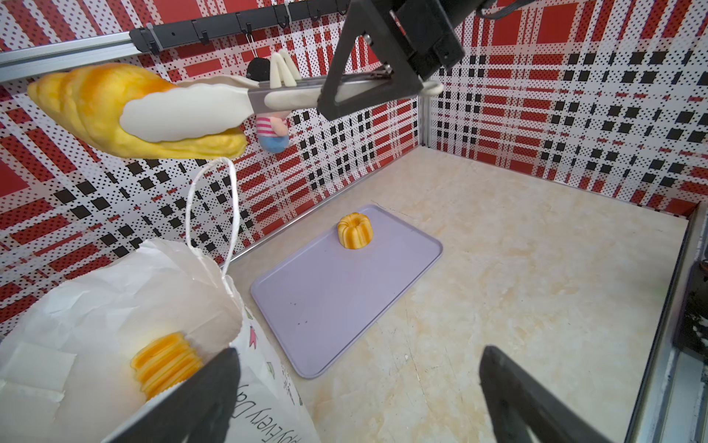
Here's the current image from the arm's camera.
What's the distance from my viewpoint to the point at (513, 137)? 77.0 centimetres.
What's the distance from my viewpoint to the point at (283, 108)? 19.8 centimetres.
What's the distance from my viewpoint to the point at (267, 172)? 68.3 centimetres.
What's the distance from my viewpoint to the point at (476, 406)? 34.1 centimetres.
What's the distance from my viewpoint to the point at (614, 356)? 35.8 centimetres.
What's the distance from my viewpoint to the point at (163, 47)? 41.9 centimetres.
